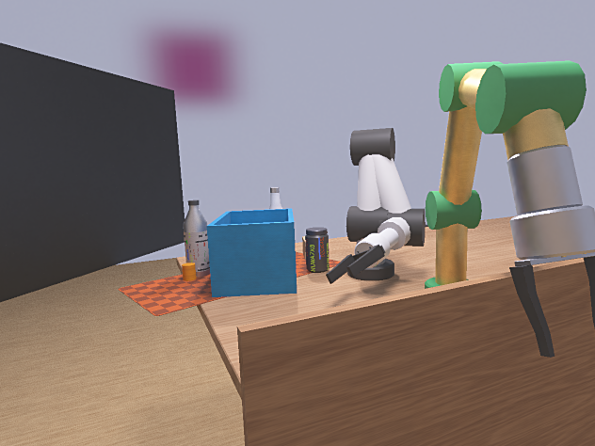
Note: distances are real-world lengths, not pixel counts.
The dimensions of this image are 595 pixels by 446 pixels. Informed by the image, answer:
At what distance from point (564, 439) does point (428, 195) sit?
1.786ft

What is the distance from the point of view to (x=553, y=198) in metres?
0.426

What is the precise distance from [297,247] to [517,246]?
100.5 cm

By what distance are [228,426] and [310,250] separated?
3.953 ft

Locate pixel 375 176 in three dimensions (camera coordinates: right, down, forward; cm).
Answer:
(20.1, -12.1, 99.8)

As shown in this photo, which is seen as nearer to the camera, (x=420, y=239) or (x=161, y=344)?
(x=420, y=239)

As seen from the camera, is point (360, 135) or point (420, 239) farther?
point (360, 135)

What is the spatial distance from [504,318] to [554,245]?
272mm

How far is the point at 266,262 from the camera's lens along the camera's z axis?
35.29 inches

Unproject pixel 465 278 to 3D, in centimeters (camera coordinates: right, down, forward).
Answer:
(35.4, 11.8, 81.1)

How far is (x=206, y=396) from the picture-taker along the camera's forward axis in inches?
81.00

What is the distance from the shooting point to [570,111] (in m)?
0.440

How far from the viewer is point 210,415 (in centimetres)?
189.8

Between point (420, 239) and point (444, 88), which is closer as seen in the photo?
point (444, 88)

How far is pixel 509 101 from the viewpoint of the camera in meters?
0.436

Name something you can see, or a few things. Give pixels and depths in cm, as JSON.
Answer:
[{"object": "jar", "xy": [316, 249], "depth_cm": 106.1}, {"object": "cylinder", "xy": [188, 271], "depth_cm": 104.4}, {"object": "bottle", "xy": [196, 239], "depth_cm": 106.7}]

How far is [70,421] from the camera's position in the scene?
1.900m

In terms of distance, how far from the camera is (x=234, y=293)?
90.4 cm
